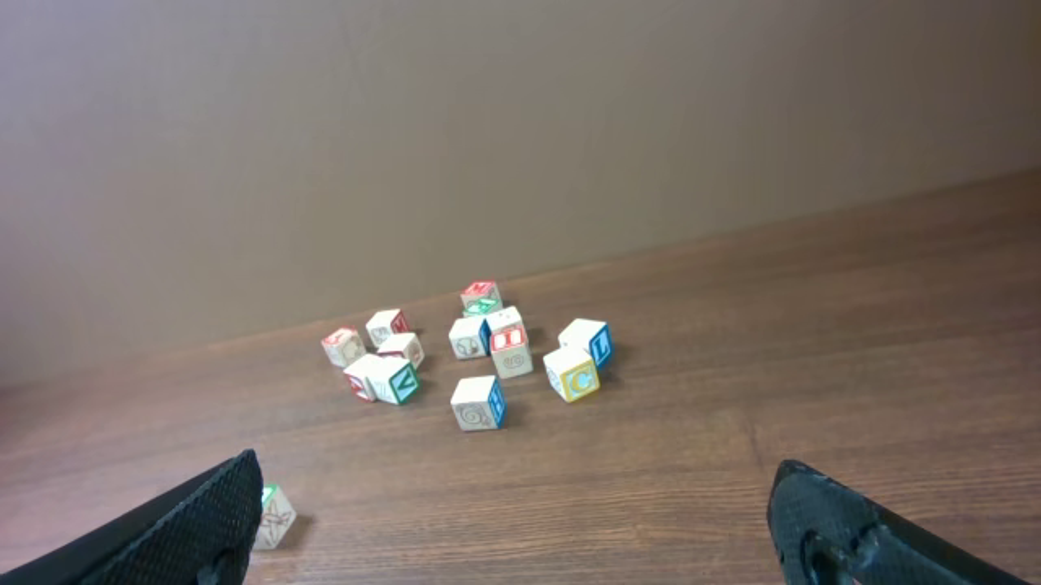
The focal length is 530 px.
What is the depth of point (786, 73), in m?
0.513
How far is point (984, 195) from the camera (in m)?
0.507
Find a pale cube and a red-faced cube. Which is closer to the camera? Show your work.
Pale cube: pixel (570, 363), depth ≈ 40.1 cm
Red-faced cube: pixel (511, 355), depth ≈ 44.8 cm
Compare the depths: 40.1 < 44.8
Closer to the camera: pale cube
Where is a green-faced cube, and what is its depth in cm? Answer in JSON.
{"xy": [280, 514], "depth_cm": 36.7}
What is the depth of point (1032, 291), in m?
0.372
